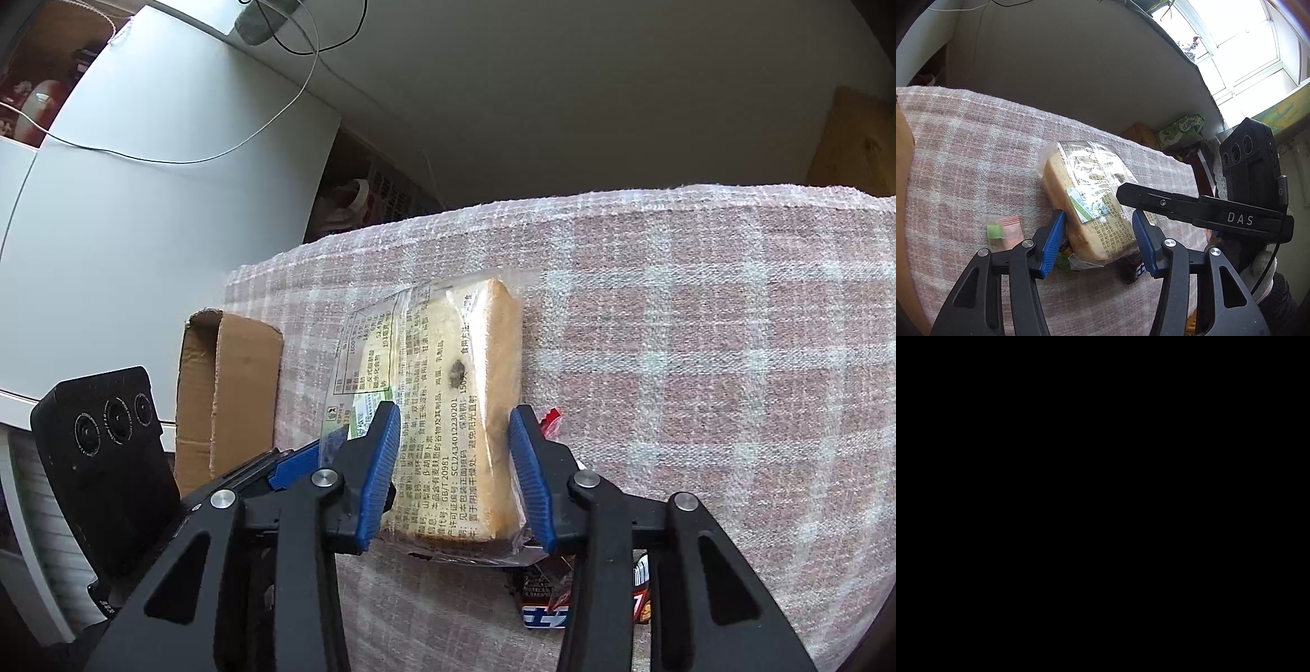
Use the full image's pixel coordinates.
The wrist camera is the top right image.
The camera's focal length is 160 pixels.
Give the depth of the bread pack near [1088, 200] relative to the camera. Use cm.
11.9
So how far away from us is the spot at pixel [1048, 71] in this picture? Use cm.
45.3
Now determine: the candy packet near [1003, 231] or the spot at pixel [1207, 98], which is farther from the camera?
spot at pixel [1207, 98]
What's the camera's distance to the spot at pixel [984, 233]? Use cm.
10.1
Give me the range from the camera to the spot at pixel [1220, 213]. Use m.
0.072
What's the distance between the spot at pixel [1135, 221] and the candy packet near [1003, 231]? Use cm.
10.5
